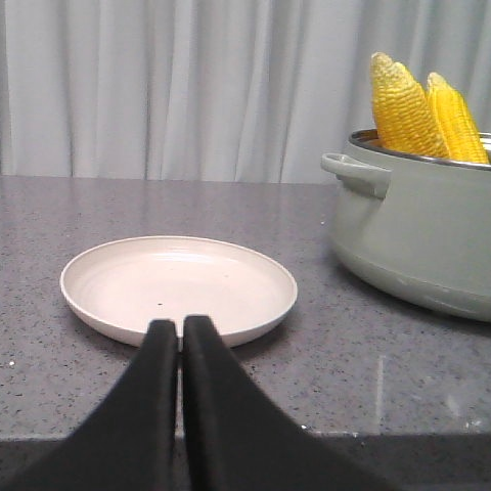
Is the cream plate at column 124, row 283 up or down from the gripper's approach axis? Down
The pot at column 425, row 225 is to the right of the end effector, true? Yes
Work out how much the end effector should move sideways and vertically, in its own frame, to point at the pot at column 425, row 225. Right 199 mm, down 79 mm
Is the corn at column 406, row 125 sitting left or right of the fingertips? Right
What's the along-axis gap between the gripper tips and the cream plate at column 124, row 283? About 291 mm
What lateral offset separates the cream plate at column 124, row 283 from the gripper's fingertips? Left 43 mm
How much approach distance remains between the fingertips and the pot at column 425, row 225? About 268 mm
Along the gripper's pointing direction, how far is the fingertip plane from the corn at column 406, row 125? About 315 mm
